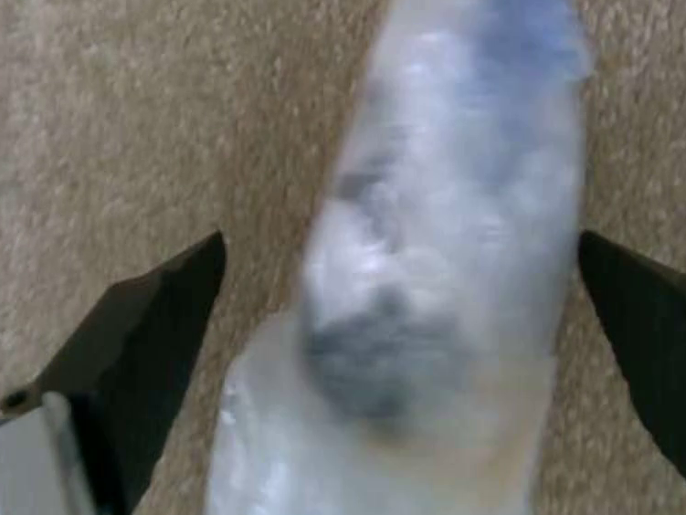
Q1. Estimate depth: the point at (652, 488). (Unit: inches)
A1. Roughly 5.0 inches.

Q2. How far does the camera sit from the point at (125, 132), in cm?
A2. Roughly 16.0 centimetres.

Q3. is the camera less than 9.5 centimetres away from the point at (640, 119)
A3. No.

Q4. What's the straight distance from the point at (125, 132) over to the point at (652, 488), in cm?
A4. Roughly 19.2 centimetres.

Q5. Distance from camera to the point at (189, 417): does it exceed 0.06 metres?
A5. Yes.

